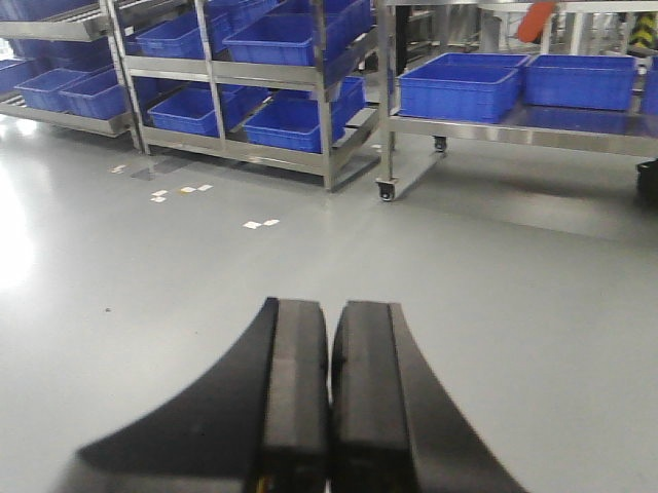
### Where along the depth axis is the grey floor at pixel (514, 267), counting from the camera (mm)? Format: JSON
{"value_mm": 1690}

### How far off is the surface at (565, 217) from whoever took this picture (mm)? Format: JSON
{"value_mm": 1967}

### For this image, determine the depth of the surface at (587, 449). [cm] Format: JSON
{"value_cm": 107.0}

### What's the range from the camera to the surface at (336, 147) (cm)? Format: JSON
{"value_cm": 237.8}

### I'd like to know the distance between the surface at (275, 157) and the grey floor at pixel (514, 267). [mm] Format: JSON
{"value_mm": 1219}

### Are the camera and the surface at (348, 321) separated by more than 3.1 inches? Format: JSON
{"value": true}

